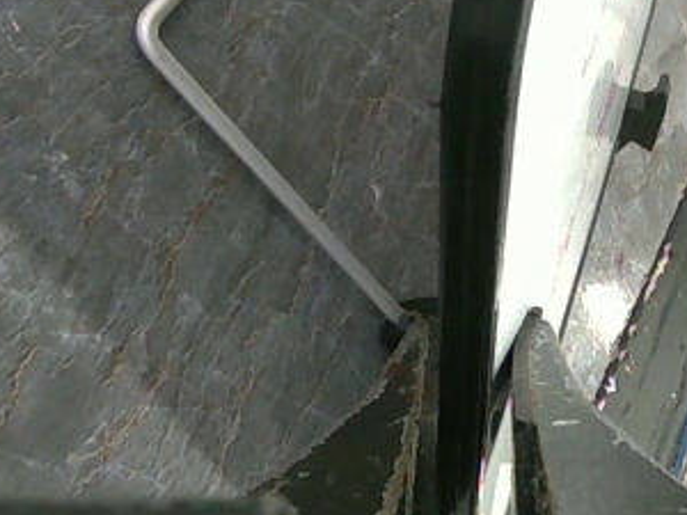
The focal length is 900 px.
When the point at (411, 470) and the point at (33, 227) are compared by distance to the camera, the closer is the point at (411, 470).
Looking through the camera, the point at (356, 17) is about 26.7 cm away.
From the lens, the point at (51, 385) is about 18.6 cm away.
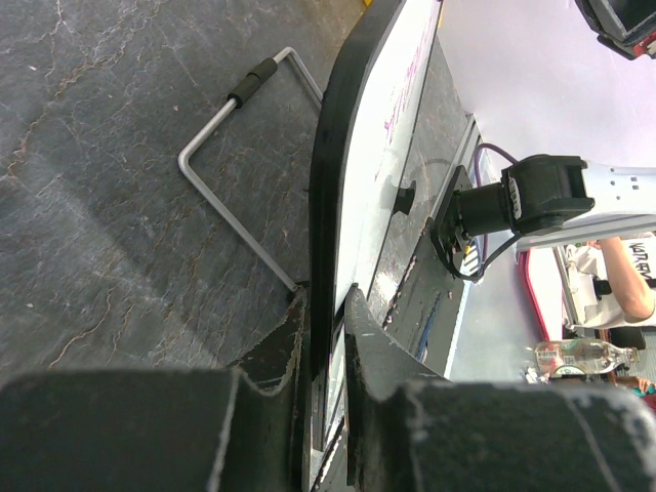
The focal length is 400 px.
When the point at (580, 228) and the point at (158, 420) are compared by distance to the camera, the closer is the point at (158, 420).
Looking through the camera, the point at (435, 146) is about 54.4 cm away.
From the lens, the point at (262, 170) is about 25.3 cm away.
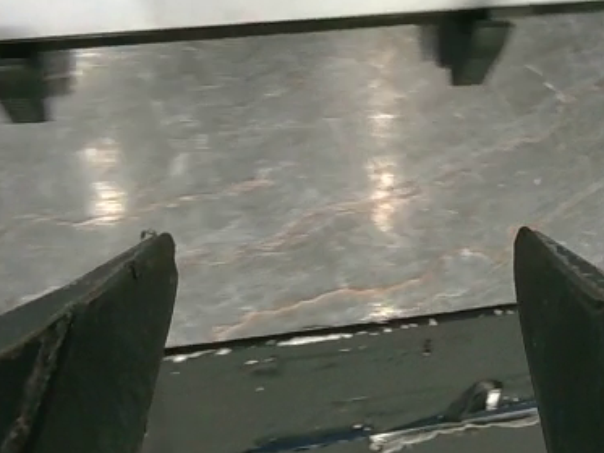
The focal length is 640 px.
When the point at (2, 381) and the point at (191, 287) are compared by distance to the camera, the closer is the point at (2, 381).
Looking through the camera, the point at (259, 269) is about 27.2 cm away.
From the lens, the point at (31, 50) is about 20.0 cm away.
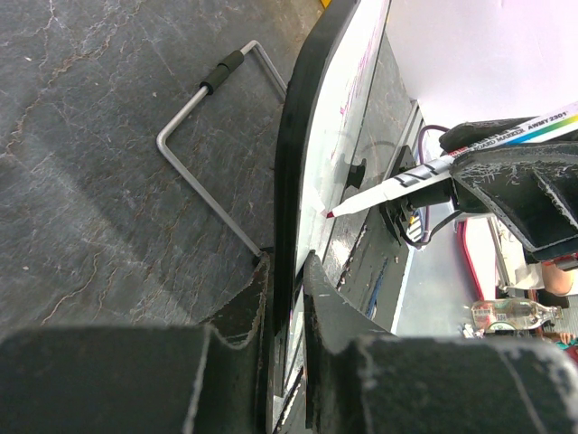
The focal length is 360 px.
When the point at (32, 284) and the point at (153, 372) are compared by distance to the camera, the closer is the point at (153, 372).
Looking through the camera, the point at (122, 198) is about 18.0 cm away.
From the lens, the point at (264, 320) is about 9.0 cm away.
